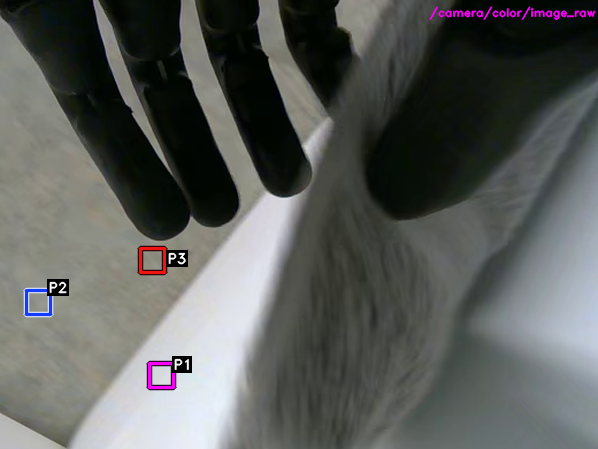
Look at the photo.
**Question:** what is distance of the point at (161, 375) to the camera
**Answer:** 18.6 inches

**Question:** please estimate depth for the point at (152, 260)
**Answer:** 23.5 inches

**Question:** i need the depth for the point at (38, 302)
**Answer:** 21.6 inches

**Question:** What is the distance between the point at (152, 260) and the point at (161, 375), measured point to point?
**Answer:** 6.9 inches

